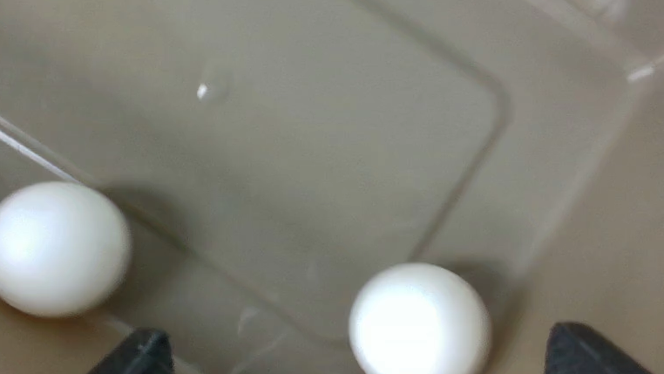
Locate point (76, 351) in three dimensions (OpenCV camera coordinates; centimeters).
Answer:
(-7.5, 4.8, 23.4)

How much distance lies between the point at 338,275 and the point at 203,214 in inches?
2.00

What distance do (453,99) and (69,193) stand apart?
13.1cm

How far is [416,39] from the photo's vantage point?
275 millimetres

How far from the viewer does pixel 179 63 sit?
274 millimetres

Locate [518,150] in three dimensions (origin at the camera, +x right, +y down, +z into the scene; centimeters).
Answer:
(6.5, -1.3, 27.5)

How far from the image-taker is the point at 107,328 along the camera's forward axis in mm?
258

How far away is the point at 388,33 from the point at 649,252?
11.5cm

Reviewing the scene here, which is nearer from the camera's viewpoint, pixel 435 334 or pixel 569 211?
pixel 435 334

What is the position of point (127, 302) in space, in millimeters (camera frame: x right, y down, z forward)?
(-69, 39, 268)

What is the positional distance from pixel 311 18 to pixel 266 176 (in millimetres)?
57

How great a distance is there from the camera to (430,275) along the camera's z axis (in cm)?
24.0

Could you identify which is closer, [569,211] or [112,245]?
[112,245]

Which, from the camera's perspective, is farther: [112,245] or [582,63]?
[582,63]

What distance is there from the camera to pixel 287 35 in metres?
0.275

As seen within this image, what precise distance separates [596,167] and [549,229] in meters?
0.026

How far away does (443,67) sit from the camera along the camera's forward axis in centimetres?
27.5

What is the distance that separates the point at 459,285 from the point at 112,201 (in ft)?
0.391

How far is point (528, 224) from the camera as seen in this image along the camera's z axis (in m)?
0.272

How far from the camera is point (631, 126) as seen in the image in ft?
0.857

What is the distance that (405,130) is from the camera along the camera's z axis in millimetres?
274
